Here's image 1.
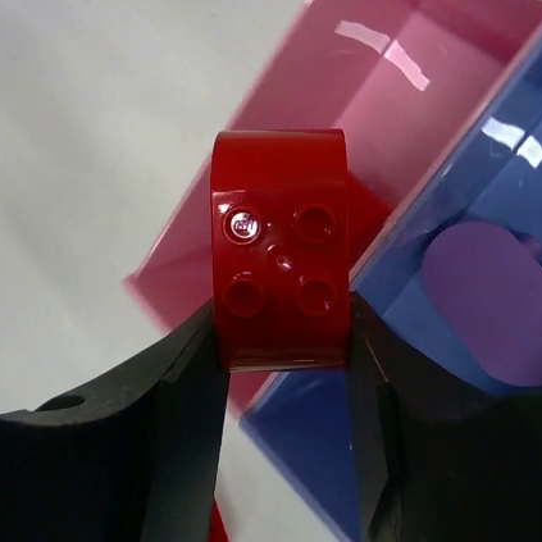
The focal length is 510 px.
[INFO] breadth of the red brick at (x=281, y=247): 3.2 cm
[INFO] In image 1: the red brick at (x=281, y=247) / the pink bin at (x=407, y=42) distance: 15.1 cm
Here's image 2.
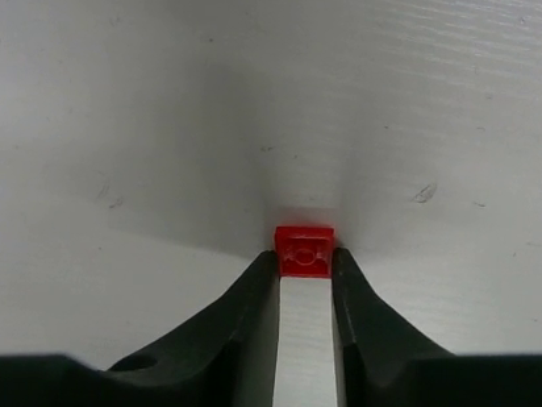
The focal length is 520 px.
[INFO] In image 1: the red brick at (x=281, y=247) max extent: 5.7 cm
